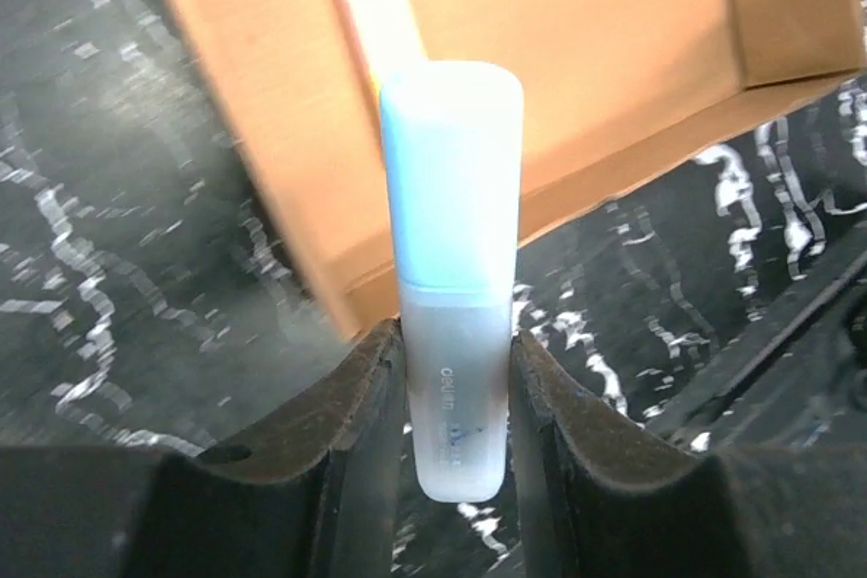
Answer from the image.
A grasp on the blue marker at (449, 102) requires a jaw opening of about 22 millimeters.
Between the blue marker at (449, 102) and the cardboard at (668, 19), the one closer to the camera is the blue marker.
